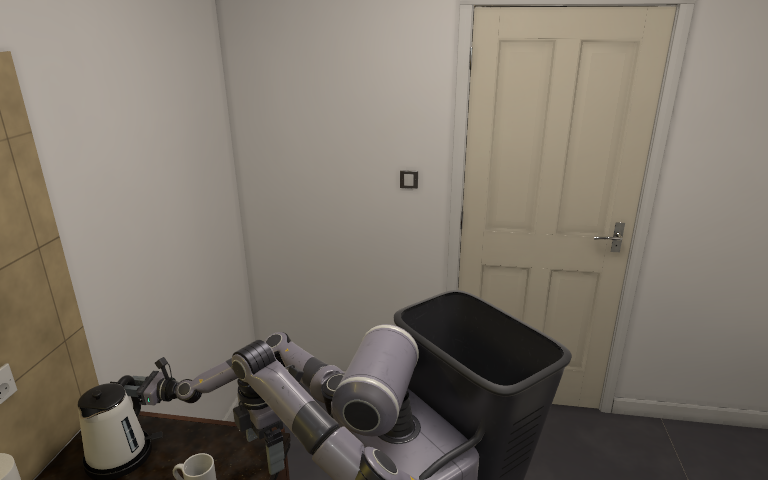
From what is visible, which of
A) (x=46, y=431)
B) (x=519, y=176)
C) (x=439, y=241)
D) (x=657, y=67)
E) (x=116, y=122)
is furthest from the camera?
(x=439, y=241)

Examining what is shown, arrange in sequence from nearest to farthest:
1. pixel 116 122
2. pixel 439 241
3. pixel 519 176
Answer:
1. pixel 116 122
2. pixel 519 176
3. pixel 439 241

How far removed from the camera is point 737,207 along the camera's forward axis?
7.784 ft

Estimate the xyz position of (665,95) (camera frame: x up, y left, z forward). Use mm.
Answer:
(596, -1161, 2231)

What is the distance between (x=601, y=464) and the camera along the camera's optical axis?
2.561 m

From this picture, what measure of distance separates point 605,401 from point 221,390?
1989 mm

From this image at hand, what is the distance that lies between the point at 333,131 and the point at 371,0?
59.0cm

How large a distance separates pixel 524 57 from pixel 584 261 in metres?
0.995

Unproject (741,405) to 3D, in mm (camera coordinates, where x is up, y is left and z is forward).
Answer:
(-843, -1821, 2754)

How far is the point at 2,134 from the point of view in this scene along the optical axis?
1.332 meters

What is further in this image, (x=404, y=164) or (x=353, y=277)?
(x=353, y=277)

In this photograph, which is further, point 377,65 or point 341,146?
point 341,146

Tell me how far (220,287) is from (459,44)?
61.42 inches

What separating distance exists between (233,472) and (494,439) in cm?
79.9

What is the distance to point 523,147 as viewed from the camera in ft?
7.952

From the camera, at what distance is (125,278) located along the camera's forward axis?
1.865m

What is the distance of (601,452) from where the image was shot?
2.629 metres

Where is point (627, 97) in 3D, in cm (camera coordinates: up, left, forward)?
(60.1, -102.7, 228.1)

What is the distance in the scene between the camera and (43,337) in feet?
4.930

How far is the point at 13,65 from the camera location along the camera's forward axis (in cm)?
135.2

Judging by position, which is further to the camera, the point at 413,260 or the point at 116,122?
the point at 413,260

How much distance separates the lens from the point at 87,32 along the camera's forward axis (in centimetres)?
161.3

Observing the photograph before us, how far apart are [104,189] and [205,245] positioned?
727 mm
